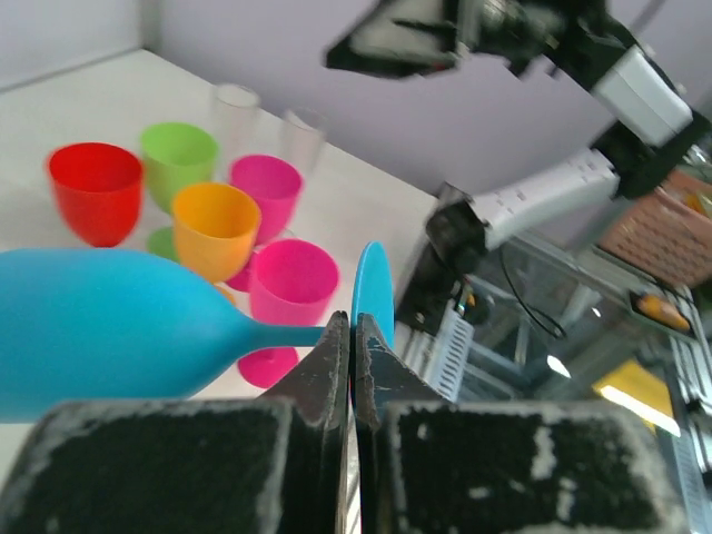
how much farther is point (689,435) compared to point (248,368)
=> 15.4 cm.
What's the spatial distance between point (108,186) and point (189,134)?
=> 10.9 cm.
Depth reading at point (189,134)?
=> 50.7 cm.
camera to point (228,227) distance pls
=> 48.0 cm.
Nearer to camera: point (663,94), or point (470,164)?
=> Point (663,94).
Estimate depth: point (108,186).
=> 46.0 cm.
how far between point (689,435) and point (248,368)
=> 66.7 cm.
